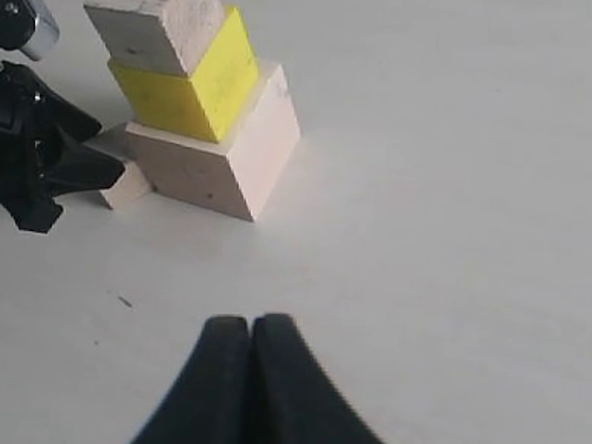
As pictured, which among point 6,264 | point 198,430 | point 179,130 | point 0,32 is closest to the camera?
point 198,430

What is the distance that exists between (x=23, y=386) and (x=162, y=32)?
10.13 inches

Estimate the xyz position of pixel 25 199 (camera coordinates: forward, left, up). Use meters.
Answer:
(0.445, 0.163, 0.013)

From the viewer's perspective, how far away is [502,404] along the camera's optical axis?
0.435 metres

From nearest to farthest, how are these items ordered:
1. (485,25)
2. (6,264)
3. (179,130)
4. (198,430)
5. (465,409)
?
1. (198,430)
2. (465,409)
3. (179,130)
4. (6,264)
5. (485,25)

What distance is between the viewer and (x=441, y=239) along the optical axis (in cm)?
49.5

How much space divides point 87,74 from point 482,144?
0.339 metres

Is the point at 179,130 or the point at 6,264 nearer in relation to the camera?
the point at 179,130

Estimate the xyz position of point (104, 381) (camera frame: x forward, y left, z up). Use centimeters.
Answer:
(48.4, 12.2, -10.2)

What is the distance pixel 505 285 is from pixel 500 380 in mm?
59

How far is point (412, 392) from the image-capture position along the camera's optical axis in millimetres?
447

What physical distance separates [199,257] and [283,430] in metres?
0.439

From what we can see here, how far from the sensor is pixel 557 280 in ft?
1.530

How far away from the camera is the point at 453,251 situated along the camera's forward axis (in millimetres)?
489

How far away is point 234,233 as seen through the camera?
0.526 metres

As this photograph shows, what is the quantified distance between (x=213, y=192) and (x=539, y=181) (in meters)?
0.214

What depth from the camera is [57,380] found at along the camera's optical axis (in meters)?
0.491

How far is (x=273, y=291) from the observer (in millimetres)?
497

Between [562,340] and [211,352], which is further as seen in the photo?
[562,340]

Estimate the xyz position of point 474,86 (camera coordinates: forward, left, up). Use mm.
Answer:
(556, -130, 99)

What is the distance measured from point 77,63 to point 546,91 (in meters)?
0.390

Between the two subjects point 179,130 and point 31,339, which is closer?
point 179,130

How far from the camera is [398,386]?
0.450 meters
